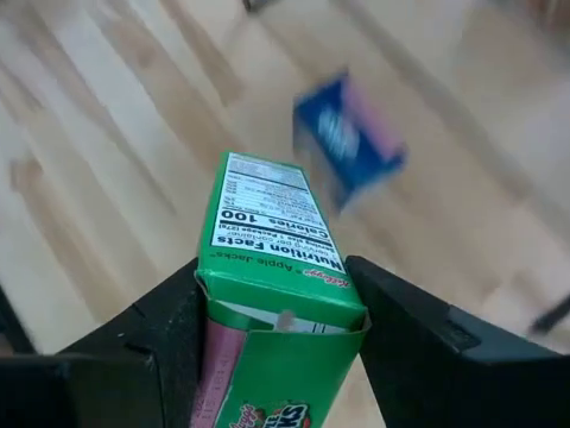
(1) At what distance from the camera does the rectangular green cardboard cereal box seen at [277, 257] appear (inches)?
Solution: 3.9 inches.
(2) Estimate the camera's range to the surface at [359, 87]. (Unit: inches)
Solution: 15.1 inches.
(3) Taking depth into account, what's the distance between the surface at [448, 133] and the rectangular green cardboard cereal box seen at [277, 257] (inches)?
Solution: 12.7 inches.
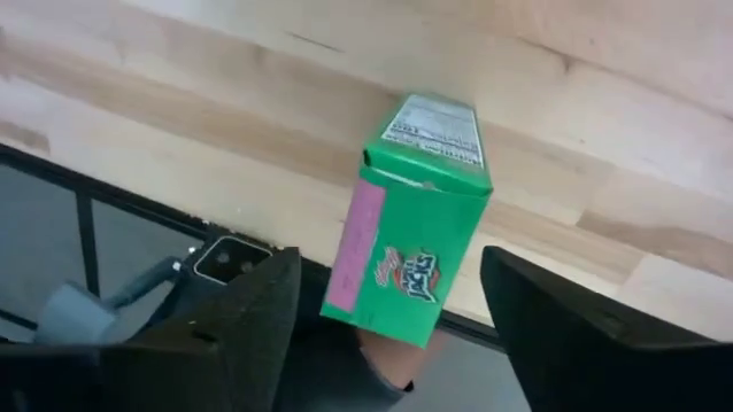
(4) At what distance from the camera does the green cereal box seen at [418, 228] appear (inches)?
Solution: 5.0 inches.
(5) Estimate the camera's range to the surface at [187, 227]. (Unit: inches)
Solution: 12.4 inches.
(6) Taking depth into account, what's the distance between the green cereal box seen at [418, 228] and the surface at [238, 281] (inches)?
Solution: 2.5 inches.
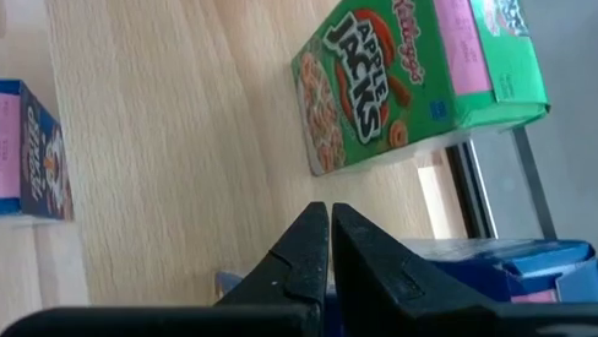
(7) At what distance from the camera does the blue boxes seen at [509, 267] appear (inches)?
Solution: 4.6 inches.
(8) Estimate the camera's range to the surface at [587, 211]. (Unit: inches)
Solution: 64.4 inches.
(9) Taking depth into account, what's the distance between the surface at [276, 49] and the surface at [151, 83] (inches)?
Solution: 2.9 inches.
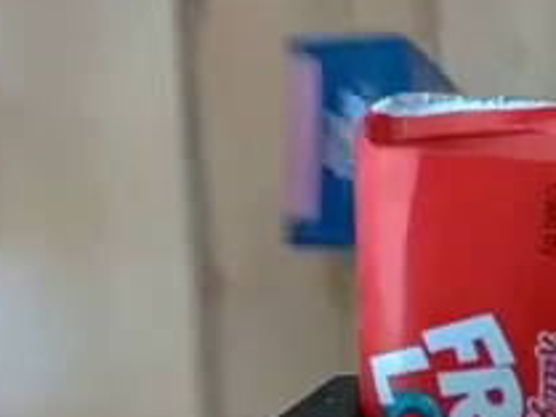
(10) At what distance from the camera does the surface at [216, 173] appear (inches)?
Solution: 17.5 inches.
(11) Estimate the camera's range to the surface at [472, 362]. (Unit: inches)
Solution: 3.4 inches.
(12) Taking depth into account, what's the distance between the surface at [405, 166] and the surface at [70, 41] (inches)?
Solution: 9.3 inches.
